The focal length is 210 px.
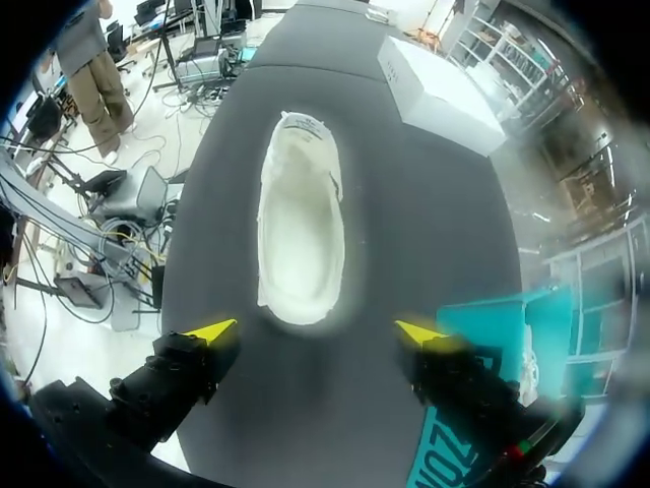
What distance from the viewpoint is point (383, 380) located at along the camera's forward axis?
0.807 feet

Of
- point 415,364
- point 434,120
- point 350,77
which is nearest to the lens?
point 415,364

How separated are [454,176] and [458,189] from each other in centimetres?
3.2

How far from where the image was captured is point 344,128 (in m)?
0.35

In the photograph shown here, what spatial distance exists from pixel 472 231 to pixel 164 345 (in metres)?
0.46

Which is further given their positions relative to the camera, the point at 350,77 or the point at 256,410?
the point at 350,77

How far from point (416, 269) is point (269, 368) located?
0.811 feet

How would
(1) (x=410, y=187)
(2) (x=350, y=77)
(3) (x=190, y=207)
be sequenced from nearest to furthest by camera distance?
(3) (x=190, y=207) < (1) (x=410, y=187) < (2) (x=350, y=77)

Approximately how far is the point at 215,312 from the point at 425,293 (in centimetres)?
29.4

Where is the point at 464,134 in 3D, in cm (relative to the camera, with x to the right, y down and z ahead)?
(35.2, -27.0, 37.4)

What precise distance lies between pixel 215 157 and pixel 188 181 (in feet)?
0.20

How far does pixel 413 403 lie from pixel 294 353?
0.679 feet

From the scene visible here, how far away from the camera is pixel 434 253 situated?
308mm

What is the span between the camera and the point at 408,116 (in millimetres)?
368

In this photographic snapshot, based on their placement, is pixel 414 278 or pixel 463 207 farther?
pixel 463 207

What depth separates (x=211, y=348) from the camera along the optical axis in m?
0.07

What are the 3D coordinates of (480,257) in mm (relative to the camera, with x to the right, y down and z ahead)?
(313, 21, 325)

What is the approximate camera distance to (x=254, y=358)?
0.764 ft

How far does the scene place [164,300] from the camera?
0.23m

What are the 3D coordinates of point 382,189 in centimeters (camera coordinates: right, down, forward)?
(10.2, -9.1, 32.3)

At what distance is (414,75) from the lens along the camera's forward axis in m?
0.31

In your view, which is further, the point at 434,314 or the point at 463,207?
the point at 463,207

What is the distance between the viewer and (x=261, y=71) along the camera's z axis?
1.250 ft
